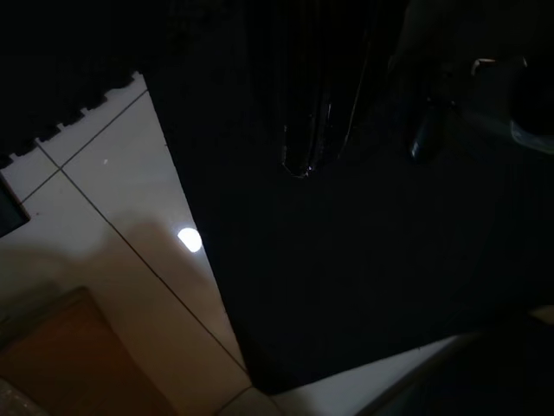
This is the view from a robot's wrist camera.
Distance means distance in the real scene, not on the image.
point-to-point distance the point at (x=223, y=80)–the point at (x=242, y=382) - 0.587 metres
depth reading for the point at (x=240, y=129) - 0.599 metres
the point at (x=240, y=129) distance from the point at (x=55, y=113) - 0.312 metres
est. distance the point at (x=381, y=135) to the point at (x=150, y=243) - 0.462 metres
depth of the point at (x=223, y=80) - 0.583 metres
